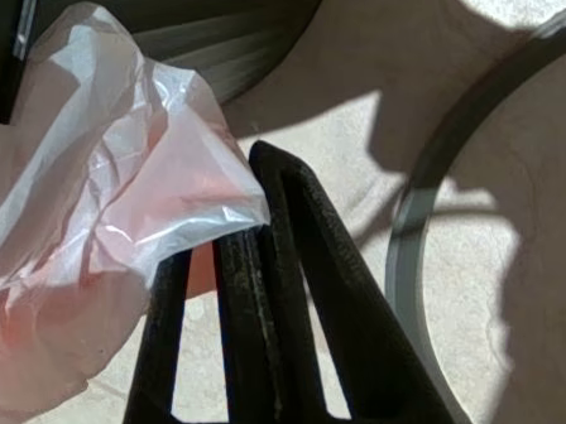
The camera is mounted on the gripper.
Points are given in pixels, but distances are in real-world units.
The Euclidean distance from the spot at <519, 293> to the spot at <351, 61> measures 0.121 meters.
Relative to the camera, the spot at <473, 1> sits at a depth of 0.338 meters.
The estimated depth of the spot at <337, 150> from the camera is 0.373 meters.
The spot at <450, 39> sits 0.344 meters from the camera.
From where the picture was taken, the spot at <478, 135> is about 0.350 meters away.
Taking depth into account, the spot at <450, 39> and the spot at <337, 150> are 0.068 meters apart.
